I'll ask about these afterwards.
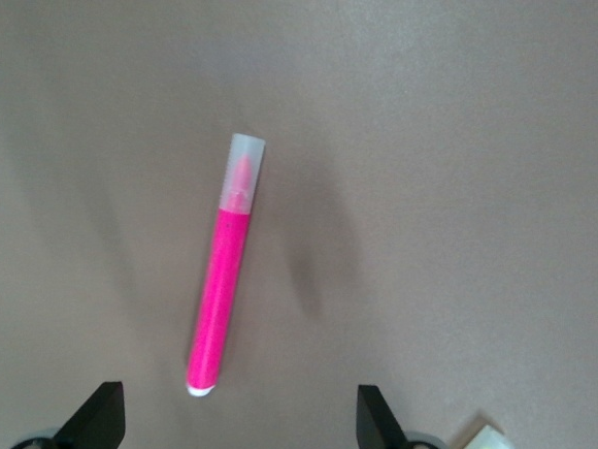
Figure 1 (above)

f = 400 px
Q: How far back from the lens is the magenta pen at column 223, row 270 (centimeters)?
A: 19.4 centimeters.
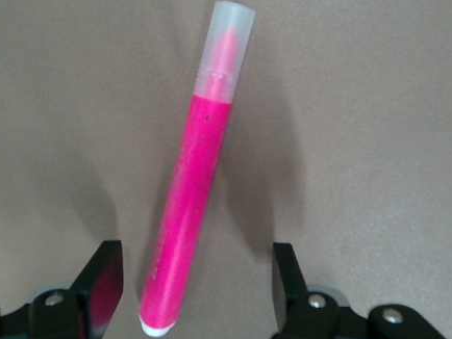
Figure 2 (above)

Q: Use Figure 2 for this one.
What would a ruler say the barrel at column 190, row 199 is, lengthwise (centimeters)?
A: 9.3 centimeters.
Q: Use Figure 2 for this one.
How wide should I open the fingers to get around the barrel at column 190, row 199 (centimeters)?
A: 1.5 centimeters.
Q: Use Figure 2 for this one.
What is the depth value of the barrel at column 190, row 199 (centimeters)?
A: 14.6 centimeters.
